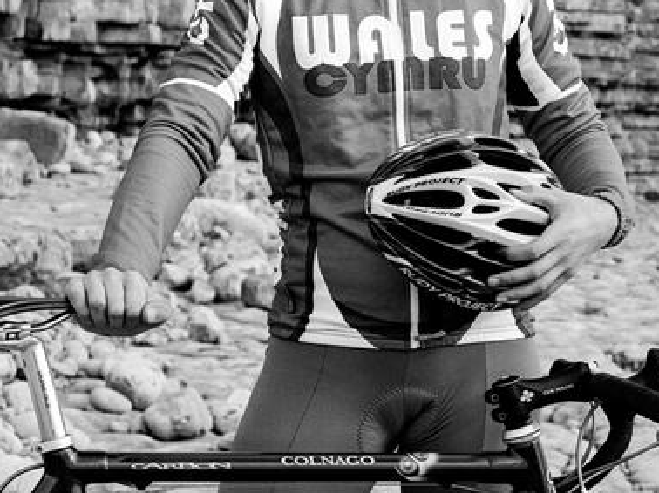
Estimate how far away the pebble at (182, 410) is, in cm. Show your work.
Opposite edges: (142, 416), (212, 416)
True size: about 34.2 cm
Size in pixels = 212 - 142 = 70 px
Focal length: about 1600 px
Distance from the camera = focal length * true size / size in pixels = 1600 * 34.2 / 70 = 781.7 cm
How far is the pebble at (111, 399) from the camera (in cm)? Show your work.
Opposite edges: (90, 390), (132, 410)
True size: about 23.2 cm
Size in pixels = sqrt((132 - 90)^2 + (410 - 390)^2) = 47 px
Distance from the camera = focal length * true size / size in pixels = 1600 * 23.2 / 47 = 789.8 cm
